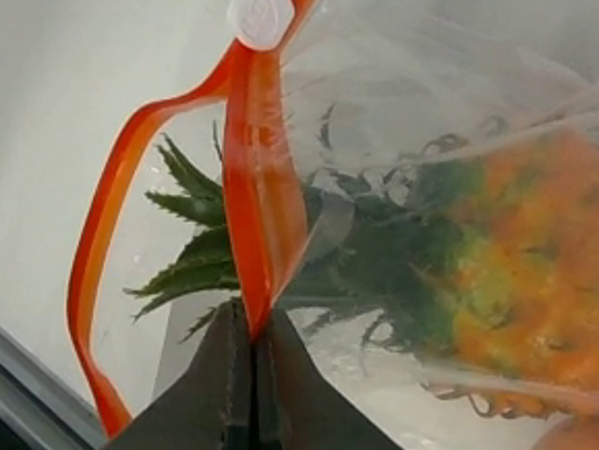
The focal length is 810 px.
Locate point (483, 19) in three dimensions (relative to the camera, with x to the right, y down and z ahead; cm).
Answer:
(8.2, -9.1, 36.4)

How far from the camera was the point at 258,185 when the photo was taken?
152 mm

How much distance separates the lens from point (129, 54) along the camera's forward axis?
467mm

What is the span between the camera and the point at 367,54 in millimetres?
370

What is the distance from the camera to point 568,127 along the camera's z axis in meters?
0.317

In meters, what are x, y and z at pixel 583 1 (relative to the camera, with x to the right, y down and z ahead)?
(0.119, -0.094, 0.344)

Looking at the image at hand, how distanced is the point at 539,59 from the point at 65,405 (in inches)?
13.28

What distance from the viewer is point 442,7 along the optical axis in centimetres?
37.4

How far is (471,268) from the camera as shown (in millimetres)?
262

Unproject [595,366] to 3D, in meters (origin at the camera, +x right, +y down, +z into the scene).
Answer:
(0.096, 0.046, 0.267)

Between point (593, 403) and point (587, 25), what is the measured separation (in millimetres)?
159

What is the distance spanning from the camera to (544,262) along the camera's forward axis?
26.4cm

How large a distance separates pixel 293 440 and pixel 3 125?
1.583 feet

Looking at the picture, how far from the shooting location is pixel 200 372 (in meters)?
0.110

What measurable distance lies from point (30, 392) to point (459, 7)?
0.348m

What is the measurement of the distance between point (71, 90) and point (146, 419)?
0.429m

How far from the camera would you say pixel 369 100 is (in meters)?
0.346

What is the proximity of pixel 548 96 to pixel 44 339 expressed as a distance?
0.330m
